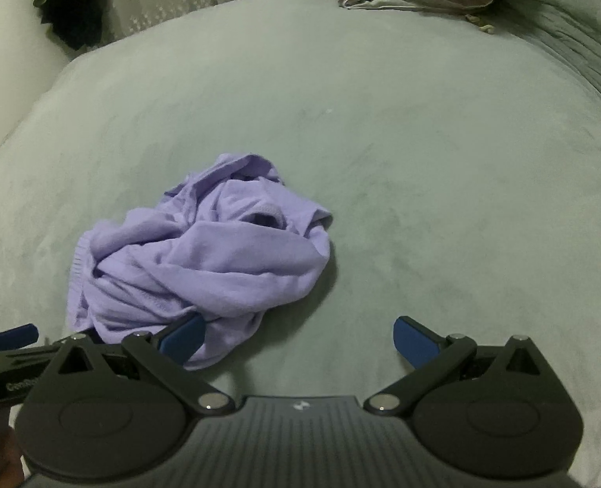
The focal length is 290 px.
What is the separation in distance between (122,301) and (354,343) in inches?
5.09

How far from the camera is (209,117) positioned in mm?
308

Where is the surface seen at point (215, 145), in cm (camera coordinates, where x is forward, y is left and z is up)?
(27.2, 8.4, 9.8)

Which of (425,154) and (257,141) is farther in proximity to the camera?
(257,141)

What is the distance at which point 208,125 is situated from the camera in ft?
0.976

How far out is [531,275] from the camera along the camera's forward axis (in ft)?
0.513

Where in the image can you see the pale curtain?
(166, 5)

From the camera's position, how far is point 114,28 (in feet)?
4.733

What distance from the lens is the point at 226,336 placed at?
0.470ft

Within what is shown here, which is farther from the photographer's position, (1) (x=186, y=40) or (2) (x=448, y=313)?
(1) (x=186, y=40)

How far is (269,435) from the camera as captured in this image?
0.161ft

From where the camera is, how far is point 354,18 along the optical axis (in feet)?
1.641

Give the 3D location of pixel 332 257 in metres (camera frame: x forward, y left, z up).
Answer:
(0.187, -0.020, -0.009)

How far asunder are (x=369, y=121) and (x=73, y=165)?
40.1 cm

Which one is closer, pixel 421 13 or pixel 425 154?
pixel 425 154

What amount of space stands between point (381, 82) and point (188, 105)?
24.9cm

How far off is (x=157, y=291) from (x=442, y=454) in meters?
0.137

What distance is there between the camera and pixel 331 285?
0.176 meters
